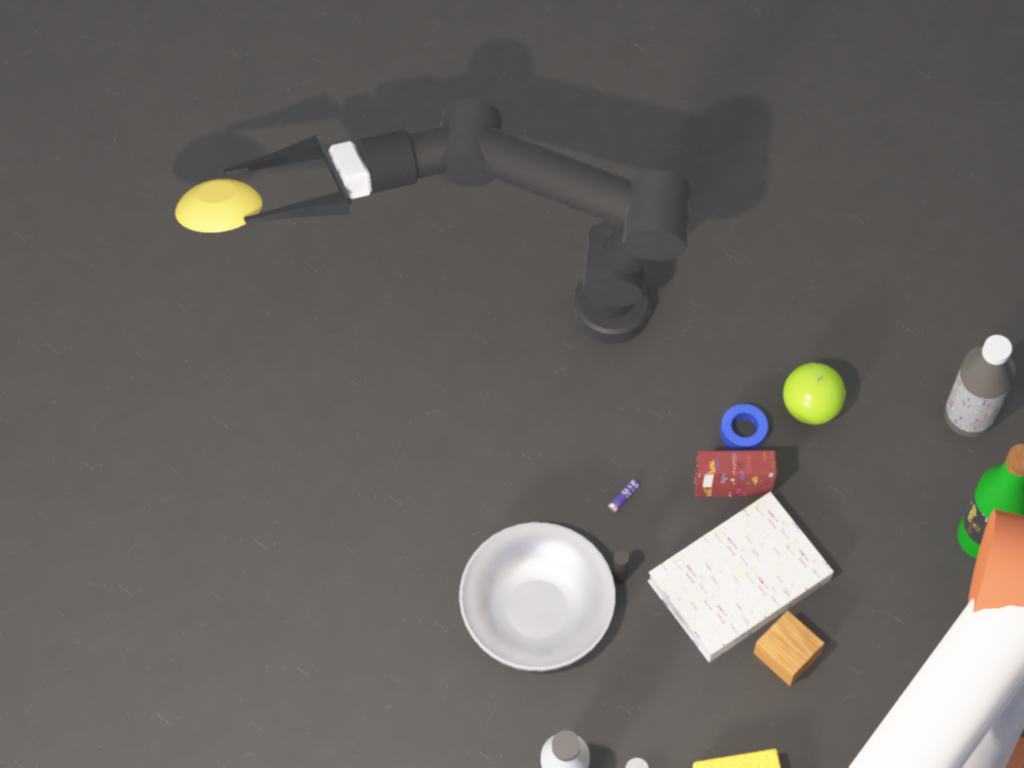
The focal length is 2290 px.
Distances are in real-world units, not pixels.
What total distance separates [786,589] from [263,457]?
0.626 meters

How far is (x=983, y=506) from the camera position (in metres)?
2.504

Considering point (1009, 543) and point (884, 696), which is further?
point (884, 696)

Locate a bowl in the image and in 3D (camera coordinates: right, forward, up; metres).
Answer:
(537, 596), at (0.029, 2.599, -0.241)

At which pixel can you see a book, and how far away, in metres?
(740, 576), 2.581 metres

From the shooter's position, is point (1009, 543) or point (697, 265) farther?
point (697, 265)

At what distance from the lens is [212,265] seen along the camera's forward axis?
2786mm

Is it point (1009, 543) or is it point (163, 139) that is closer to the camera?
point (1009, 543)

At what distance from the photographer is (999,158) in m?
2.839

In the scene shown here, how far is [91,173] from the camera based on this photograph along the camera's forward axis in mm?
2841

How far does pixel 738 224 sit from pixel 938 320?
0.269 m

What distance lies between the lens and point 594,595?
258.5cm

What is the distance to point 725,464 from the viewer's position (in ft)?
8.509

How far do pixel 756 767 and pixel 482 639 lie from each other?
1.094ft

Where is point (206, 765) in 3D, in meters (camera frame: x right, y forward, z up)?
(-0.337, 2.524, -0.421)

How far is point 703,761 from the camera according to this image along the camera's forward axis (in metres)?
2.486

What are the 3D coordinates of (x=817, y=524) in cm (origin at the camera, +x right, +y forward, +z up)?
(35.2, 263.7, -16.2)

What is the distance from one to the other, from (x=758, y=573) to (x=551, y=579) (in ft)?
0.770

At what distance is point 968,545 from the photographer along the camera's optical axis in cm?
260.3
